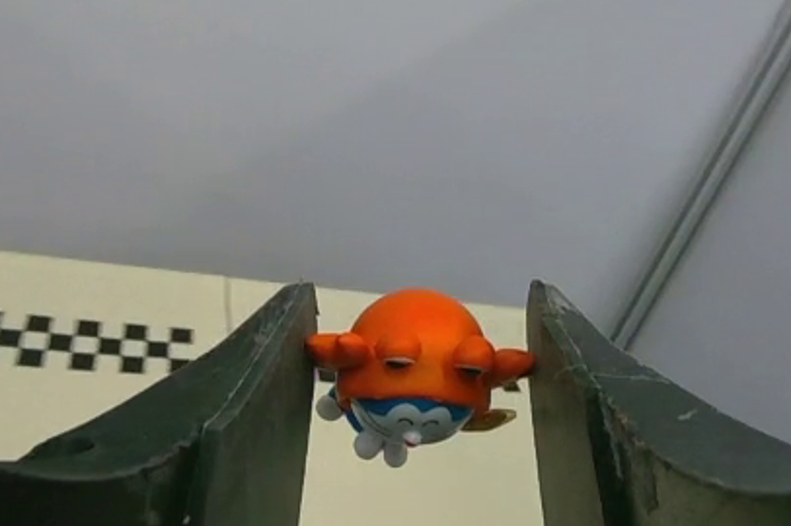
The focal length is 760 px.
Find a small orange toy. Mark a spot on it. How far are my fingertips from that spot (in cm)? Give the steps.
Where the fingertips would meet: pixel (422, 303), depth: about 14.9 cm
Small orange toy: pixel (417, 369), depth: about 13.0 cm
Ahead = object depth - fingertip depth = 13.0 - 14.9 = -1.9 cm
Right of the fingertips: about -0.1 cm
Down from the fingertips: about 0.9 cm
Distance = sqrt(ahead^2 + right^2 + down^2) = sqrt((-1.9)^2 + (-0.1)^2 + 0.9^2) = 2.1 cm
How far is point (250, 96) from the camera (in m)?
0.65
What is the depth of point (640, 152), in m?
0.85
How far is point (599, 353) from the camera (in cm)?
10.6
